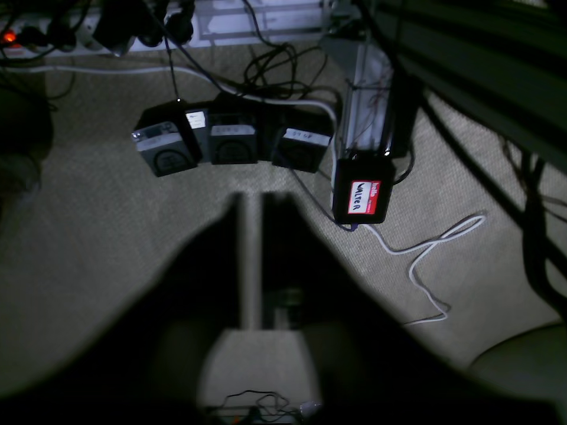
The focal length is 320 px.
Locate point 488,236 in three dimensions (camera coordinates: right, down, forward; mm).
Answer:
(481, 58, 794)

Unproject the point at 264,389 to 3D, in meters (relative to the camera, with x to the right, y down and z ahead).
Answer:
(-0.073, 0.655, 1.176)

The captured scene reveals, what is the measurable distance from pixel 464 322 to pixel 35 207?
47.14 inches

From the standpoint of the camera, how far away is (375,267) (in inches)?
33.66

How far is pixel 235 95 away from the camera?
56.5cm

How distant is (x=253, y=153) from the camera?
60.0cm

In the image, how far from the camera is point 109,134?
1.947 ft

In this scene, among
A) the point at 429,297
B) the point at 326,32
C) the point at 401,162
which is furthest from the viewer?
the point at 429,297

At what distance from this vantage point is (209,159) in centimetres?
61.0

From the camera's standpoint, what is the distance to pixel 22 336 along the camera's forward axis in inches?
39.08

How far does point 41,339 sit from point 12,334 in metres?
0.096

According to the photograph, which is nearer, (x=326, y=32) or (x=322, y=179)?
(x=326, y=32)

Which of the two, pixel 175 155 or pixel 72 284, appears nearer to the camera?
pixel 175 155

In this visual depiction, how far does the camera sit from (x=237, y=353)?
1042 millimetres

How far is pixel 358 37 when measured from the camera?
0.458 m

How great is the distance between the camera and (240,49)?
1.715 feet

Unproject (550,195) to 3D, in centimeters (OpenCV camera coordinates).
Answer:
(59.0, -3.7, 75.4)

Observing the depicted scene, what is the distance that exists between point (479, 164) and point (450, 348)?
681mm

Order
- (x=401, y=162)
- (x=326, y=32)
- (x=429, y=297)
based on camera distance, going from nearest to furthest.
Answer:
(x=326, y=32)
(x=401, y=162)
(x=429, y=297)

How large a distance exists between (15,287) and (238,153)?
2.619ft

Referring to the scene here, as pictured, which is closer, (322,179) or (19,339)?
(322,179)

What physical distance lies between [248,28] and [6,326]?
3.837 ft

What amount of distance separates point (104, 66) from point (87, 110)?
0.092 m
